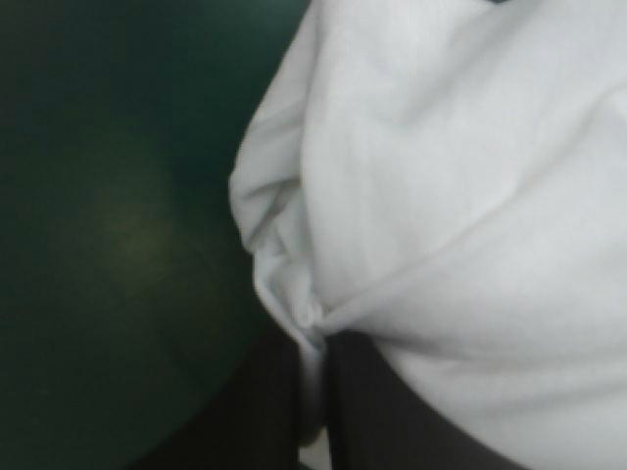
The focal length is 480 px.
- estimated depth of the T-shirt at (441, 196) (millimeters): 112
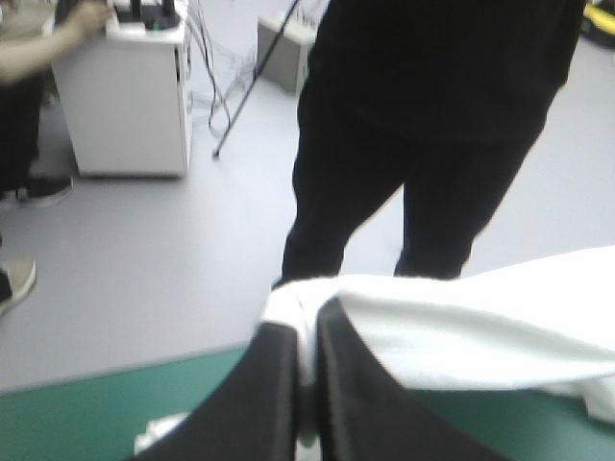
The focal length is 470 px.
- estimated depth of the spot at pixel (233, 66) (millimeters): 2535
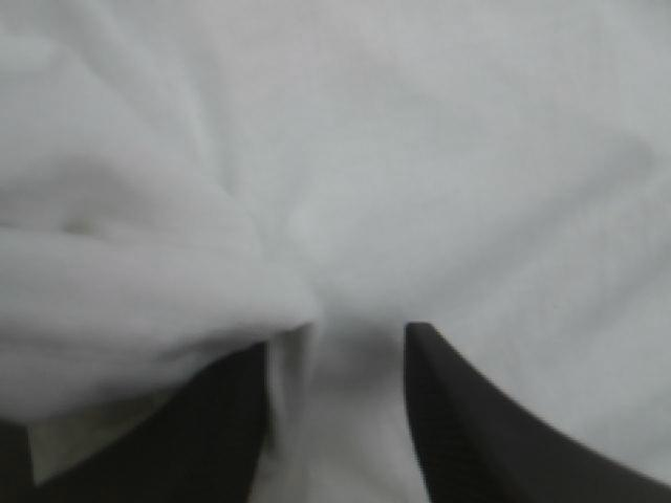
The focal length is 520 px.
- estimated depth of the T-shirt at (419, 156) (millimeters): 124
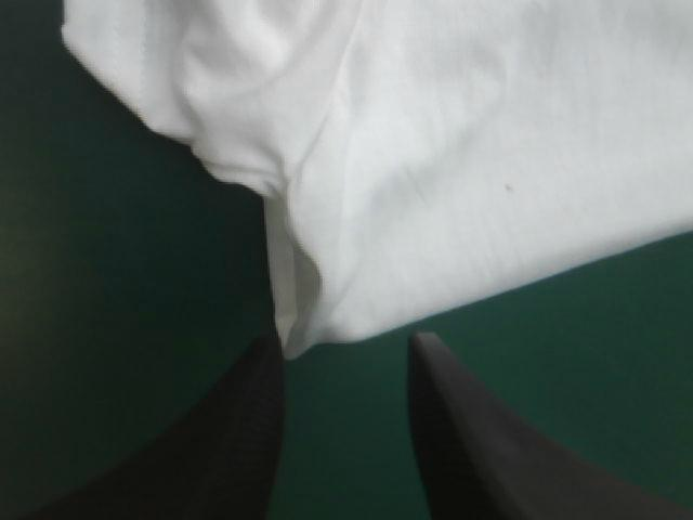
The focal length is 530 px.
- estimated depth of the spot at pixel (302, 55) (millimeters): 138
